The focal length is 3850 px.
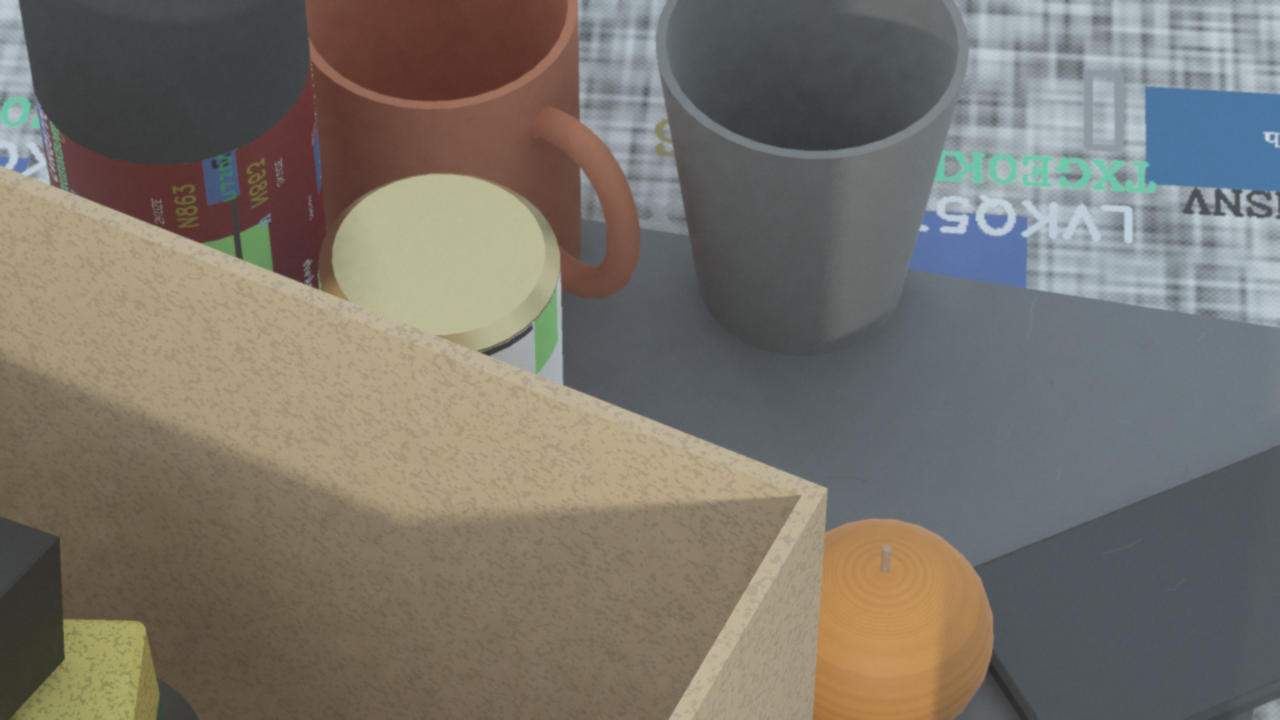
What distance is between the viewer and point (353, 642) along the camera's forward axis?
1.013 m

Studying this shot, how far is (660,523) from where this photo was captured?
906 mm

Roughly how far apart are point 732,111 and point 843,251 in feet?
0.239

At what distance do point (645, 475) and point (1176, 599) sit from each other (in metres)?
0.272

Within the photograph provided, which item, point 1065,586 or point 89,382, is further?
point 1065,586

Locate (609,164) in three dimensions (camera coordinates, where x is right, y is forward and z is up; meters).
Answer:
(-0.009, 1.117, 0.057)

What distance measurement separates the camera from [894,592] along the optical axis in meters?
1.054

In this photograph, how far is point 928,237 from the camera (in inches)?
47.80

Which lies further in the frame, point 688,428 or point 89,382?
point 688,428

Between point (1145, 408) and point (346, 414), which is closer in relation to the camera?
point (346, 414)

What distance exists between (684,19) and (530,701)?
0.244 meters

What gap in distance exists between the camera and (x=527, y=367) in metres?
1.050

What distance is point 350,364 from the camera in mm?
919

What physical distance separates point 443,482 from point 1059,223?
34.2 cm

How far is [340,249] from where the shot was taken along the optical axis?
41.27 inches

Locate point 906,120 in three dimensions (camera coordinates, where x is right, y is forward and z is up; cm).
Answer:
(8.1, 117.3, 7.3)

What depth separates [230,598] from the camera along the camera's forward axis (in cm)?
102.6
